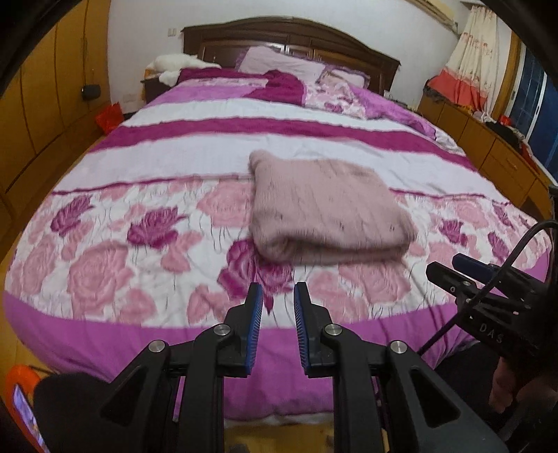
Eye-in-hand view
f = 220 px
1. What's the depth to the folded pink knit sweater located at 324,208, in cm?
It's about 27.0 cm away.
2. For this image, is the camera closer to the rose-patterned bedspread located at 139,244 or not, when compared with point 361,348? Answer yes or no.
no
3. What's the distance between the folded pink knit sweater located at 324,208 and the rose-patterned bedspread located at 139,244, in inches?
About 10.0 in, straight-line.
